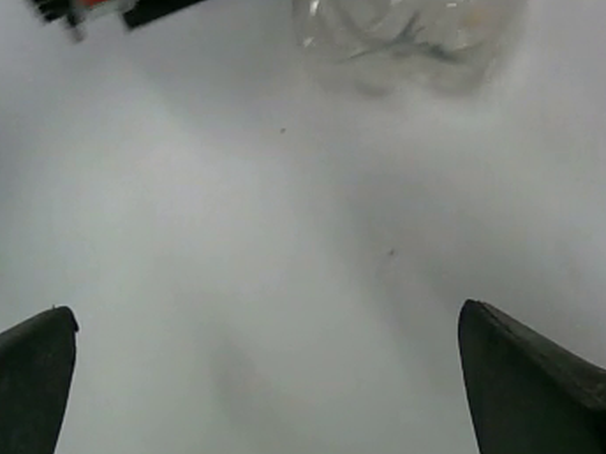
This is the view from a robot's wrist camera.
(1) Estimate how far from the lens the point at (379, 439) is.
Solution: About 20.8 cm
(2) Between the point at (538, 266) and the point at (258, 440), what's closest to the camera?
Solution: The point at (538, 266)
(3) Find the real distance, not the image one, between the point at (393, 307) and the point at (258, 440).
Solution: About 6.7 cm
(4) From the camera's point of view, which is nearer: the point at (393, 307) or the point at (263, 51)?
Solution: The point at (393, 307)
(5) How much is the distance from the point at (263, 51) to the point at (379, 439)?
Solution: About 13.9 cm
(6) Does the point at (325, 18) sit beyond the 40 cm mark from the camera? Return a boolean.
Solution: False
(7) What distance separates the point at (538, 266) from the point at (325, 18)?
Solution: About 10.8 cm
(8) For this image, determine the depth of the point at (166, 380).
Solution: About 25.9 cm
